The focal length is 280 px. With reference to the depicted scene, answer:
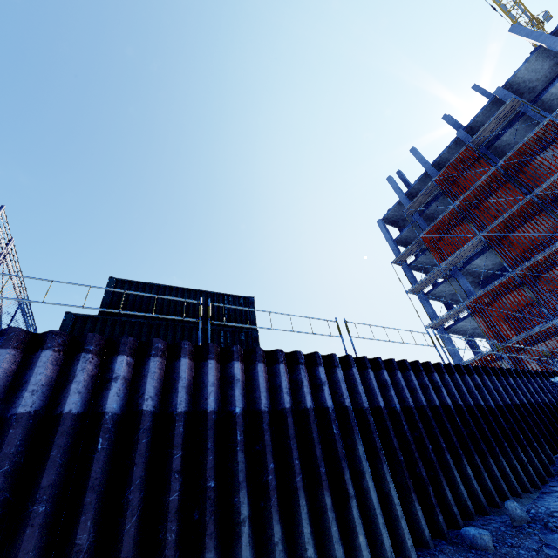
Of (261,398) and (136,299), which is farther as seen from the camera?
(136,299)

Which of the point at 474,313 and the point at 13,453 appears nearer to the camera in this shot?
the point at 13,453

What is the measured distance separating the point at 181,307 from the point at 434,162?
31.3 meters

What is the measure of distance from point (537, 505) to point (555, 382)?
763 cm

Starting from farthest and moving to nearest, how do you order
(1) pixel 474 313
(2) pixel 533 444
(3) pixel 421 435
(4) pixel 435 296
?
1. (4) pixel 435 296
2. (1) pixel 474 313
3. (2) pixel 533 444
4. (3) pixel 421 435

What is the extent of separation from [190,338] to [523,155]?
92.5 ft

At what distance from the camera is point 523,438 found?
26.9 ft

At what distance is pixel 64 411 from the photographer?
3.86 meters

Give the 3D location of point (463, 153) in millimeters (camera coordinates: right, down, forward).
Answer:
(16596, -11260, 25109)

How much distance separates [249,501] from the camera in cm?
423

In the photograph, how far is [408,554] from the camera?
4734 millimetres

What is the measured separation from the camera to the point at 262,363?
575 cm

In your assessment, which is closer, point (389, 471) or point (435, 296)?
point (389, 471)

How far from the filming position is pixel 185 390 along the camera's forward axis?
475 centimetres

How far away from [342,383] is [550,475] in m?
6.83

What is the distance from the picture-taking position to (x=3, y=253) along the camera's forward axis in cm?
585

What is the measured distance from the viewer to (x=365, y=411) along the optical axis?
6141 mm

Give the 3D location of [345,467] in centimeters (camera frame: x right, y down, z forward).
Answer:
(123, 348, 515)

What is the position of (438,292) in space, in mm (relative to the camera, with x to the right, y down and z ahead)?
(16076, 1365, 28188)

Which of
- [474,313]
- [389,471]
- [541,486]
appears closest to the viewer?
[389,471]

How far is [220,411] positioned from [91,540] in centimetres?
215

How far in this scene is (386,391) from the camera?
685 centimetres

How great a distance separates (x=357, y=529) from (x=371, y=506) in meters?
0.51
